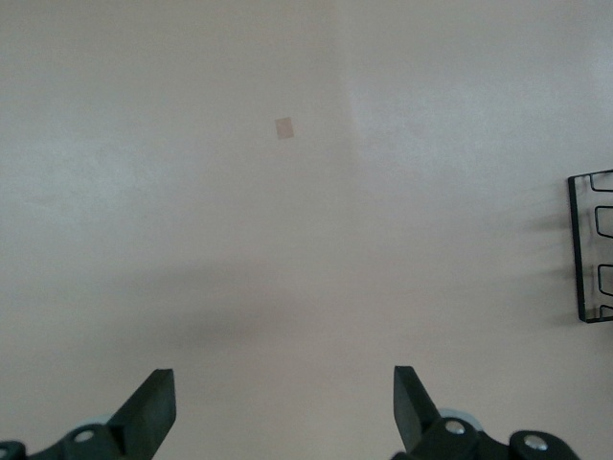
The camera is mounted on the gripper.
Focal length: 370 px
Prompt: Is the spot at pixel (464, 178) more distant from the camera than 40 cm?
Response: Yep.

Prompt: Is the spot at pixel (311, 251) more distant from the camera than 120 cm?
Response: Nope.

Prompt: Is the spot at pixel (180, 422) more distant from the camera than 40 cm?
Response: Yep.

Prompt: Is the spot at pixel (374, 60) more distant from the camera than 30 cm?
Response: Yep.

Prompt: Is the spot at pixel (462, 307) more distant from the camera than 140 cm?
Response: Nope.

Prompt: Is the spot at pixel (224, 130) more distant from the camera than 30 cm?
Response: Yep.

